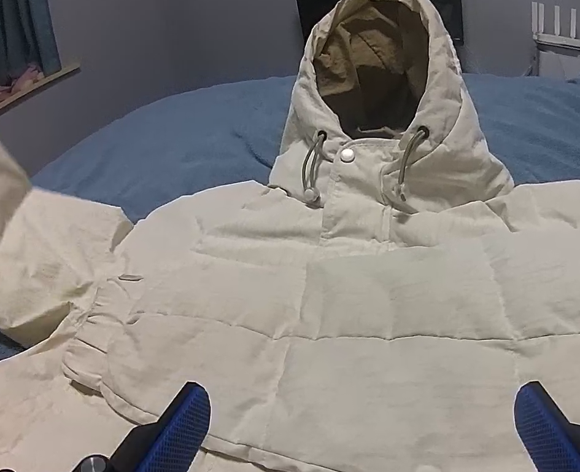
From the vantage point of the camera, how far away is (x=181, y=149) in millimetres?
683

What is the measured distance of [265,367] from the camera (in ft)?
0.733

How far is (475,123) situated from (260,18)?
1744 mm

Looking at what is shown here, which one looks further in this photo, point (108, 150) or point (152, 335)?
point (108, 150)

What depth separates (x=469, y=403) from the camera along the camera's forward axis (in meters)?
0.176

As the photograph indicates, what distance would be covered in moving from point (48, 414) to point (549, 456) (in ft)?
1.017

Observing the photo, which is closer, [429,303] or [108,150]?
[429,303]

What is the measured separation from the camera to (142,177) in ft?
2.021

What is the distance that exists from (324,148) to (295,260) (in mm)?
127

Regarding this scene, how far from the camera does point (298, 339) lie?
239mm

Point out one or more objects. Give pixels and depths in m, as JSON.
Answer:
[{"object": "jacket", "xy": [397, 338], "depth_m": 0.218}]

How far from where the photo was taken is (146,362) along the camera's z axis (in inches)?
9.42

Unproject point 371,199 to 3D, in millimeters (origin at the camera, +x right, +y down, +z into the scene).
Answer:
(75, -35, 353)

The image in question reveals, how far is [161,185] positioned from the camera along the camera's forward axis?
56.4cm

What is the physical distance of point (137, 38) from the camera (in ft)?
6.121

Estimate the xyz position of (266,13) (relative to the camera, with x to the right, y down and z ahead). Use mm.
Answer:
(-166, -1109, 1674)

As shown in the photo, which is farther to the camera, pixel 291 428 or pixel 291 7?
pixel 291 7

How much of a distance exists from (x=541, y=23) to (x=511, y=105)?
105.6 cm
